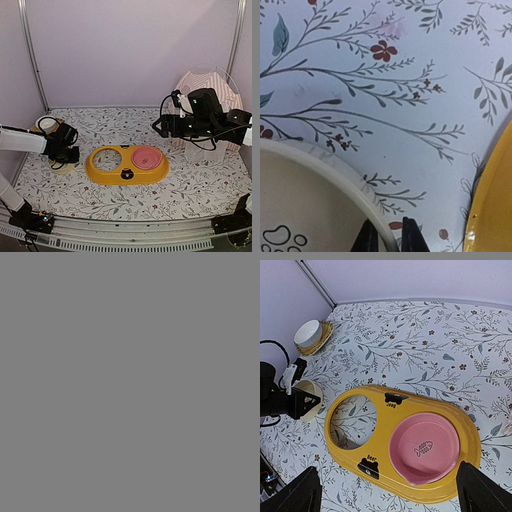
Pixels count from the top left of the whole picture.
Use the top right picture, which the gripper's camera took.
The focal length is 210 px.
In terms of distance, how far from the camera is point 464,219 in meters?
0.12

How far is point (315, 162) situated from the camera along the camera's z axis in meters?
0.10

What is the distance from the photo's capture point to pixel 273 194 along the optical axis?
3.91 inches

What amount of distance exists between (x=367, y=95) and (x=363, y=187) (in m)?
0.05

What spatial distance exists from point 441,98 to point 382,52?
0.04m

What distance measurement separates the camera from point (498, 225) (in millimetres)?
101

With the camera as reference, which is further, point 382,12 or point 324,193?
point 382,12

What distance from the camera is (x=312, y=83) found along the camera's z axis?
0.12 meters

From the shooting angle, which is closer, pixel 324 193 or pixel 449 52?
pixel 324 193

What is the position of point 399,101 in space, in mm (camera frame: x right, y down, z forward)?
(8, -14, 119)

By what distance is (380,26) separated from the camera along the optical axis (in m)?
0.12

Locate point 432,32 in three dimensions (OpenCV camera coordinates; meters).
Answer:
(0.029, -0.059, 0.123)

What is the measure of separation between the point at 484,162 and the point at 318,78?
112mm

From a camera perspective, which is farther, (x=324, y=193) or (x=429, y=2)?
(x=429, y=2)

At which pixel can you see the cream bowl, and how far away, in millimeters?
(267, 210), 99 millimeters

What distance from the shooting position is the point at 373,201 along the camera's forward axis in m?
0.11

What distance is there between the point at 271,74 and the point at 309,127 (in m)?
0.04

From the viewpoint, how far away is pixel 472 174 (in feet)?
0.39
